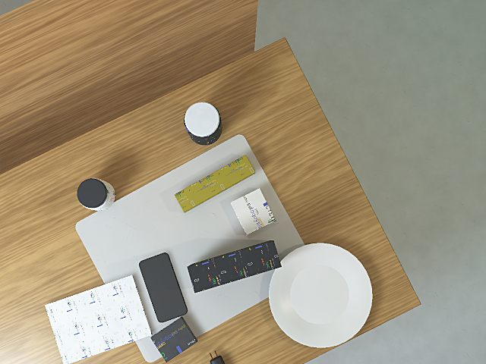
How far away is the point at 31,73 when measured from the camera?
1510mm

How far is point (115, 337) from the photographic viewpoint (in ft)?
5.009

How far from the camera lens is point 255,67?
1.599 metres

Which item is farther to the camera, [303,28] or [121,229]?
[303,28]

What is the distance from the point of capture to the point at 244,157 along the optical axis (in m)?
1.541

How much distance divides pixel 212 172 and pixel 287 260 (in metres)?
0.281

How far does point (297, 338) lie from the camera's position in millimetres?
1519

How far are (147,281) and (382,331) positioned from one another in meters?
1.185

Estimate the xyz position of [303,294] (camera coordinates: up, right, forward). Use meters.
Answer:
(-0.272, 0.145, 1.545)

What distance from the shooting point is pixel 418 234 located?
2432 millimetres

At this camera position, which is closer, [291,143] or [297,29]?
[291,143]

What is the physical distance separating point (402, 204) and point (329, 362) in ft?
2.147

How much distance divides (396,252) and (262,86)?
111.0 cm

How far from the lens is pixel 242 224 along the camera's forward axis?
5.038 feet

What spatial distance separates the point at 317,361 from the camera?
2.390 m

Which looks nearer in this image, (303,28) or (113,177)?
(113,177)

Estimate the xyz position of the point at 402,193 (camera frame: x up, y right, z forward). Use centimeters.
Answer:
(-4.5, 60.7, 244.5)

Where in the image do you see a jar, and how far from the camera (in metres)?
(96, 194), 1.470 metres
